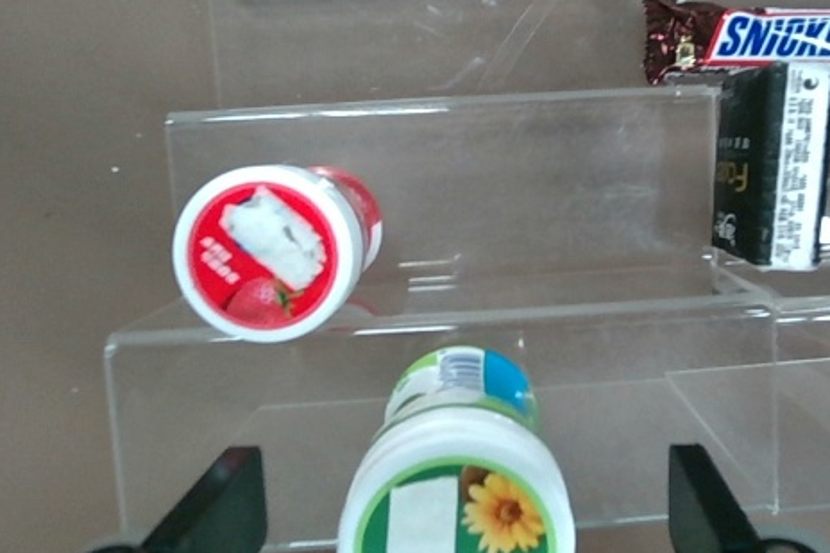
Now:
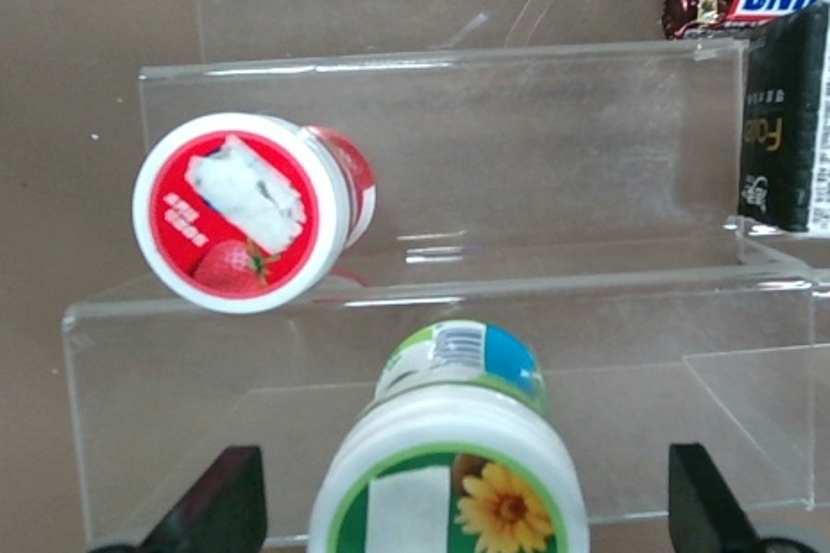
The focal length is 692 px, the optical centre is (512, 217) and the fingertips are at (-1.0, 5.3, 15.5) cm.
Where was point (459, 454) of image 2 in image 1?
[466, 466]
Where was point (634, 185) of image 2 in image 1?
[617, 218]
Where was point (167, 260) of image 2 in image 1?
[203, 296]
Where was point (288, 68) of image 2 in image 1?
[302, 113]
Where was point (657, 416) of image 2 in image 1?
[637, 430]
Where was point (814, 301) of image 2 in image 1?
[777, 327]
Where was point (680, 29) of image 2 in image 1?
[661, 72]
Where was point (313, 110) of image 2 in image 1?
[325, 151]
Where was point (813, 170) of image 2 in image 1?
[775, 211]
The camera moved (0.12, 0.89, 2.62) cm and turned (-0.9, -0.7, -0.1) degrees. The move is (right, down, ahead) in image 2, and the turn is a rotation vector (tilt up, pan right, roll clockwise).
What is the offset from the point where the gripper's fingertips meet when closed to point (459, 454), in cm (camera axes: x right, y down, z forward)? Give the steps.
Same point in image 1: (466, 466)
Lens distortion: small
Corrected for the turn = (466, 466) rotated by (0.9, 0.7, 0.1) degrees = (474, 454)
Shift in x = 474 - 459 = 15 px
Pixels from centre = 474 - 512 = -38 px
Depth = (focal length × move right - pixels from centre × move ahead) / shift = (692 × 0.12 - (-38) × 2.62) / 15 = (83.04 - (-99.56)) / 15 = 182.6 / 15 = 12.2 cm
Right of the camera = (x - centre x) × depth / focal length = (459 - 512) × 12.2 / 692 = -0.9 cm
Down from the camera = (y - centre y) × depth / focal length = (454 - 217) × 12.2 / 692 = 4.2 cm
From the fingertips = (right, down, depth) - fingertips = (-0.9, 4.2, 12.2) - (-1.0, 5.3, 15.5) = (0.1, -1.1, -3.3) cm
Between the fingers? maybe
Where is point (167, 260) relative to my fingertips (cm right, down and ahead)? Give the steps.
Same point in image 1: (203, 296)
Lens distortion: small
Corrected for the turn = (203, 296) rotated by (0.9, 0.7, 0.1) degrees = (213, 284)
Shift in x = 213 - 167 = 46 px
Pixels from centre = 213 - 512 = -299 px
Depth = (focal length × move right - pixels from centre × move ahead) / shift = (692 × 0.12 - (-299) × 2.62) / 46 = (83.04 - (-783.38)) / 46 = 866.42 / 46 = 18.8 cm
Right of the camera = (x - centre x) × depth / focal length = (167 - 512) × 18.8 / 692 = -9.4 cm
Down from the camera = (y - centre y) × depth / focal length = (260 - 217) × 18.8 / 692 = 1.2 cm
From the fingertips = (right, down, depth) - fingertips = (-9.4, 1.2, 18.8) - (-1.0, 5.3, 15.5) = (-8.4, -4.1, 3.3) cm
Between the fingers? no
